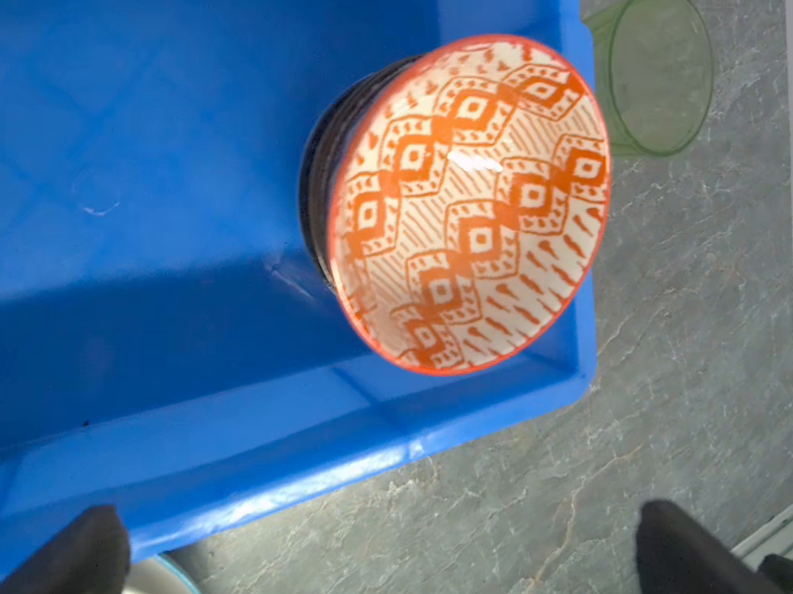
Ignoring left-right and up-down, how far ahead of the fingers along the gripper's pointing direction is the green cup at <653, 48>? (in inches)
About 8.6 in
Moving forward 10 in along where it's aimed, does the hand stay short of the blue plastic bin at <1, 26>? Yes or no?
No
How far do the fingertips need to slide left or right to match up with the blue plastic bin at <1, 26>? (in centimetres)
15.7 cm to the left
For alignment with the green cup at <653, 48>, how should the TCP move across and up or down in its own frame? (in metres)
0.150 m to the right, 0.052 m up
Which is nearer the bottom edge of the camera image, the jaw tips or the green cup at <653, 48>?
The jaw tips
